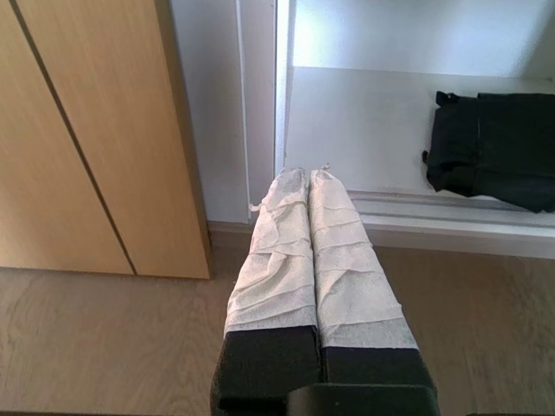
Q: how far behind point (106, 89), depth-wise, is point (238, 79)? Measure in cm. Tell me briefly.
A: With point (106, 89) set to zero depth, point (238, 79) sits at 12.4 centimeters.
Q: Which is the more distant of point (309, 90) and point (142, 223)? Tell me briefly.
A: Between point (309, 90) and point (142, 223), the more distant from the lens is point (309, 90).
Q: Please report how much more distance separates the camera from point (380, 81) than from point (538, 272). Measure in cm. Tell me briefly.
A: The depth gap between point (538, 272) and the farther point (380, 81) is 30.5 centimeters.
